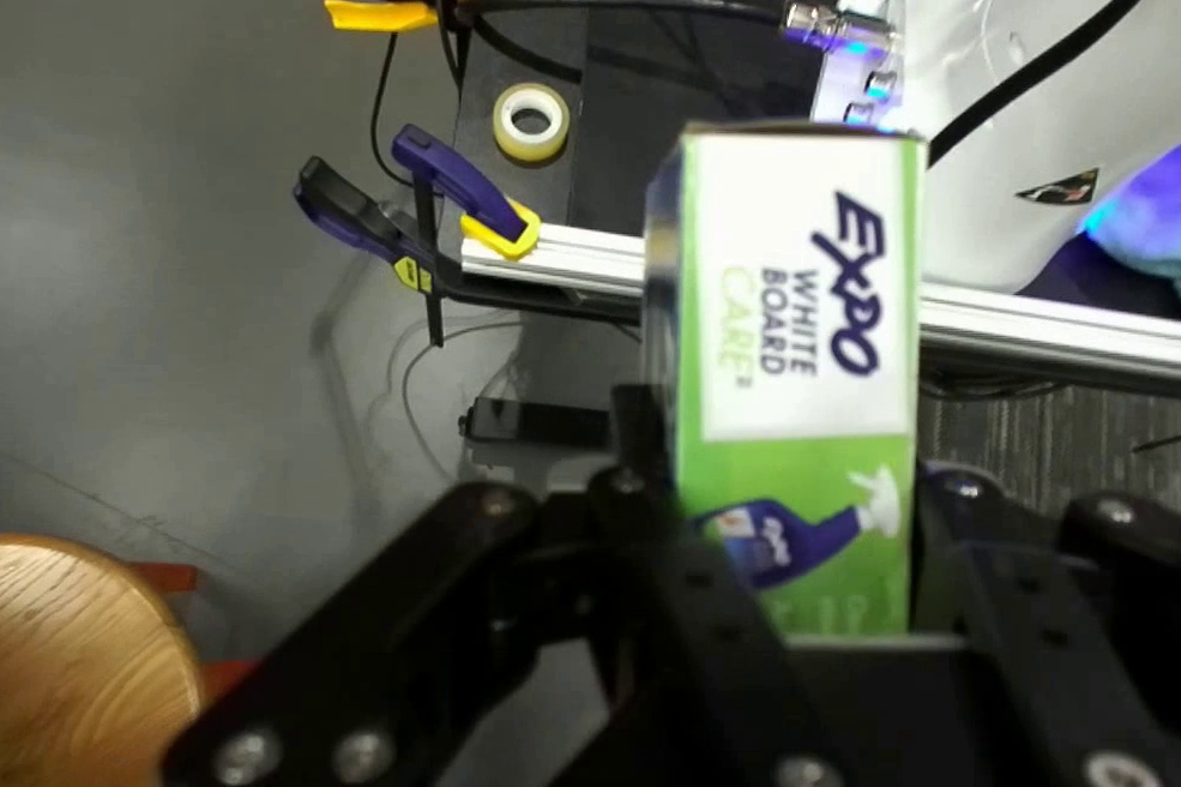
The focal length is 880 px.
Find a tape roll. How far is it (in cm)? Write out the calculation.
Pixel: (530, 121)
Endpoints: (531, 83), (531, 164)
Apparent span = 164 − 83 = 81 px
True span ≈ 5.1 cm
Depth = focal length × true span / apparent span = 880 × 5.1 / 81 = 55.4 cm
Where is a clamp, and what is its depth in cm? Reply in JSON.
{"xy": [471, 194], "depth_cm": 44.4}
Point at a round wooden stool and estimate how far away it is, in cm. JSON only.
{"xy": [1, 668], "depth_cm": 65.5}
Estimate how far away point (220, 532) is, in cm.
136.8
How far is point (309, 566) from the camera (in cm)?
136.4
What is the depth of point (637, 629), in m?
0.096
